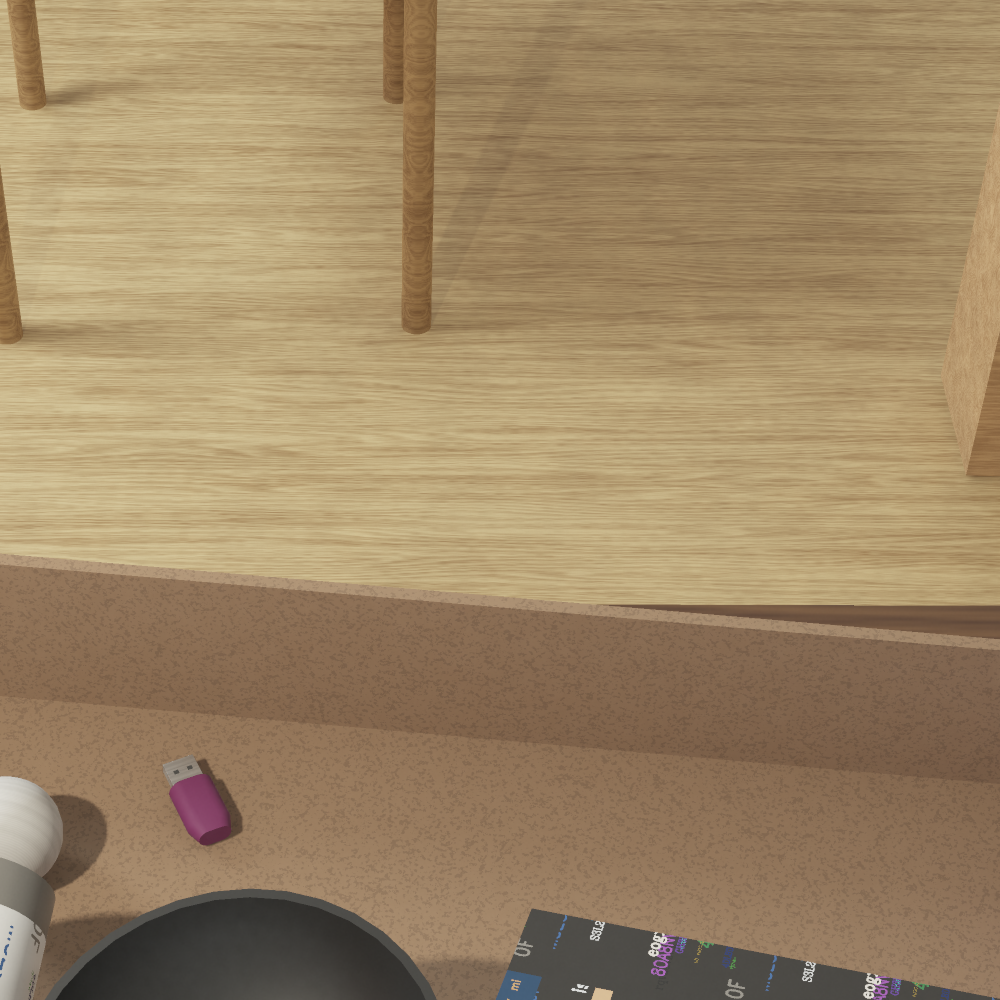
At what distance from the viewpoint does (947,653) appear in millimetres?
835

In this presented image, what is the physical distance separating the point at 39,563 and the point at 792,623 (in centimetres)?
27.1

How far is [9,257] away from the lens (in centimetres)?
211.8

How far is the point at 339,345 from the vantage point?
2.194 m

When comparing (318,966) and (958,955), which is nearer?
(318,966)

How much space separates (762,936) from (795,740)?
8.1cm

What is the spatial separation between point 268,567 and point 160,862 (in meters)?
1.144

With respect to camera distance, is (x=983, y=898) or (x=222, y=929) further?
(x=983, y=898)

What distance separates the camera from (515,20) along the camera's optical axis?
2.609 meters

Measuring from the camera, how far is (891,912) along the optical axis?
0.836 meters

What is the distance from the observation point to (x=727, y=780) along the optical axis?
2.879ft

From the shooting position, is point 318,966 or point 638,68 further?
point 638,68

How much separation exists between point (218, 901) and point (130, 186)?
172.9 cm

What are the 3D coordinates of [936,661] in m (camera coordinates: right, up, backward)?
(0.155, -0.058, -0.838)

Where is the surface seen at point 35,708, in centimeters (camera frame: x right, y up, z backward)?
(-17.6, -7.9, -89.1)

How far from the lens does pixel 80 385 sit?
2140 mm

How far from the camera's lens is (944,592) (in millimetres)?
1987

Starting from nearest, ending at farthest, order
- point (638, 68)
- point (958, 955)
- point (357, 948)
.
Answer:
1. point (357, 948)
2. point (958, 955)
3. point (638, 68)

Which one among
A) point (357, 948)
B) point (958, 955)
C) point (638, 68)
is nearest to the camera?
point (357, 948)

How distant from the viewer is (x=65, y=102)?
8.083ft

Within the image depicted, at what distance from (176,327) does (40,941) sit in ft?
4.958

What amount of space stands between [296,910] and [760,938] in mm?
193

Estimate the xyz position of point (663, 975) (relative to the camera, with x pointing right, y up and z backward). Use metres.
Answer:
(0.050, -0.146, -0.724)
